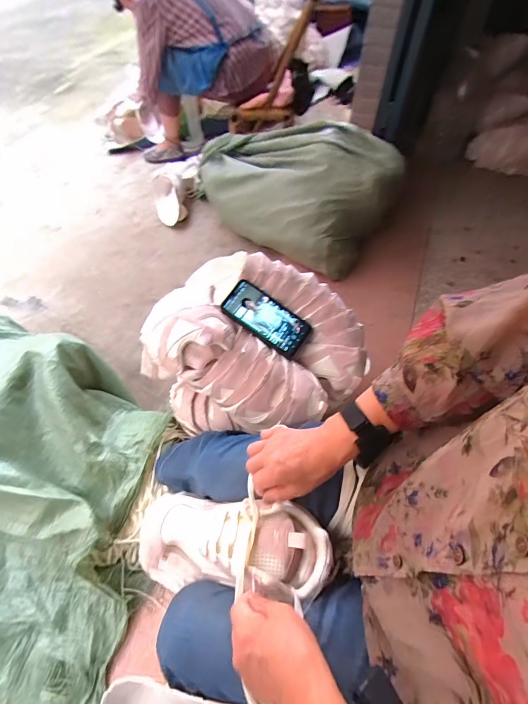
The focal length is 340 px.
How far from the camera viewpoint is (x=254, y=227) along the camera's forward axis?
126.1cm

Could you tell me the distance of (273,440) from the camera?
1.375ft

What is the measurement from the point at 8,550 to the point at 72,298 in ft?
2.918

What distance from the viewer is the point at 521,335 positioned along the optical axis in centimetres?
28.4

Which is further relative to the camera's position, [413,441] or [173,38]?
[173,38]

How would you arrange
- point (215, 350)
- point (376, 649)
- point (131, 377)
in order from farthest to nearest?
point (131, 377)
point (215, 350)
point (376, 649)

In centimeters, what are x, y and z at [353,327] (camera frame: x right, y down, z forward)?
(17.6, -4.8, 66.0)

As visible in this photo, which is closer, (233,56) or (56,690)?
(56,690)

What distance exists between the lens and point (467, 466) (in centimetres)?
26.6

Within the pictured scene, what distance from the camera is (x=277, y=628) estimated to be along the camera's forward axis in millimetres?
298

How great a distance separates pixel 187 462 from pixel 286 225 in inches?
35.57

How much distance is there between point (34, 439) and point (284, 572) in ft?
2.187

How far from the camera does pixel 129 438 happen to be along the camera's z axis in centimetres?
81.3

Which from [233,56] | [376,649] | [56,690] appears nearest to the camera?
[376,649]

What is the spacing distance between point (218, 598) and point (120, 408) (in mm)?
635

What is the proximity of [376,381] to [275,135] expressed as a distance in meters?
1.146

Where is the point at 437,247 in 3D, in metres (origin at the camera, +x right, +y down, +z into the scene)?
(0.674, -0.406, 1.312)

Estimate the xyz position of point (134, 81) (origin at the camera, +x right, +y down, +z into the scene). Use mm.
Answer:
(-728, -1519, 1893)

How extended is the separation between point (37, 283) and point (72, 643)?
48.96 inches

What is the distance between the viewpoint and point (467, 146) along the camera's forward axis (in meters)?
1.667

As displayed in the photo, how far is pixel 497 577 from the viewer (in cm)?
21.7

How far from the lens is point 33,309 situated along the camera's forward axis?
4.374ft

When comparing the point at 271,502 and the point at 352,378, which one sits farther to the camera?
the point at 352,378
